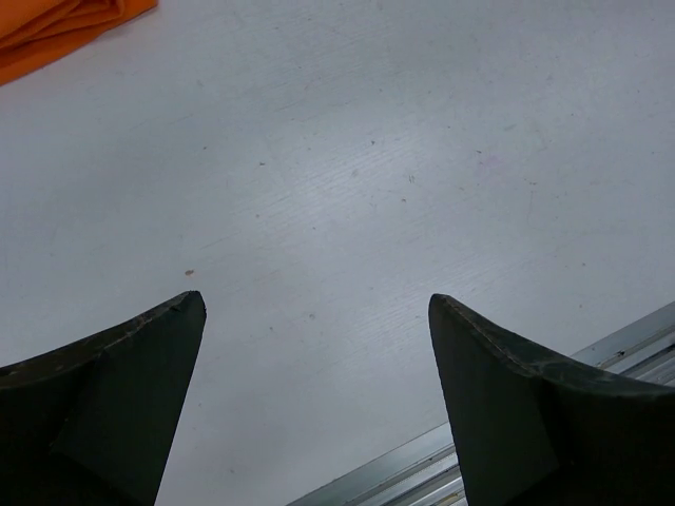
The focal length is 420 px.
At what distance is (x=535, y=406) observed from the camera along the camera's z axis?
7.3 cm

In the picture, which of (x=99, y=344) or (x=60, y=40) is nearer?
(x=99, y=344)

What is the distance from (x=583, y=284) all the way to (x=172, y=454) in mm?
382

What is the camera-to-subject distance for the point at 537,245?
0.366 meters

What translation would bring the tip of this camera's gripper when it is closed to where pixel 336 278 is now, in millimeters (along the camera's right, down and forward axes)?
(12, 1, 196)

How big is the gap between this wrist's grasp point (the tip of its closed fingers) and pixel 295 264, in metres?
0.194

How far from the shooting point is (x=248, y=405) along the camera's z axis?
1.104ft

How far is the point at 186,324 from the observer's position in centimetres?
13.4

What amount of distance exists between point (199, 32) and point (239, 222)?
16.0cm

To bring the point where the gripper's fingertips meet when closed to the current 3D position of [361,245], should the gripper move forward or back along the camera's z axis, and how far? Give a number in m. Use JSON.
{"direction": "forward", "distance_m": 0.199}

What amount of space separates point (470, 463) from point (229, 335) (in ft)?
0.845

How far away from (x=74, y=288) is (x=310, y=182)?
20.5 cm

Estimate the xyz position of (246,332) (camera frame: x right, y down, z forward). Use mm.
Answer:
(-68, 61, 337)

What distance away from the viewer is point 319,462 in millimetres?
342

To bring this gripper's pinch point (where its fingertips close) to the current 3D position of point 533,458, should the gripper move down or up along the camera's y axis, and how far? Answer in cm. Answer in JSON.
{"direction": "down", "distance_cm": 1.9}

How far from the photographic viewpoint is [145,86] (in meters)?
0.331

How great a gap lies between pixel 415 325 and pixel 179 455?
0.219 meters

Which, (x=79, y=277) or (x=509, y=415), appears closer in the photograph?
(x=509, y=415)

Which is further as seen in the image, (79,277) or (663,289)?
(663,289)

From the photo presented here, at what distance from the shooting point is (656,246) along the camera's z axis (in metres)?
0.379

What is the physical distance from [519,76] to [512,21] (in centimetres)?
5.0

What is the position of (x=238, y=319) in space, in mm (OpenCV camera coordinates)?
(-74, 51, 337)

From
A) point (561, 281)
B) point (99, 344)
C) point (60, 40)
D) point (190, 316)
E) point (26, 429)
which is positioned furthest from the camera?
point (561, 281)

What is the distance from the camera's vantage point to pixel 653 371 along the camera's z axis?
371 millimetres

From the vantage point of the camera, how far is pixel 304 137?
1.129 feet

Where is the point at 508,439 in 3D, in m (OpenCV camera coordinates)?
(0.037, 0.037, 0.084)

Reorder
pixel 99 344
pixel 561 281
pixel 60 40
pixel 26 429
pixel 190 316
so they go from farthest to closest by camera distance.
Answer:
pixel 561 281
pixel 60 40
pixel 190 316
pixel 99 344
pixel 26 429
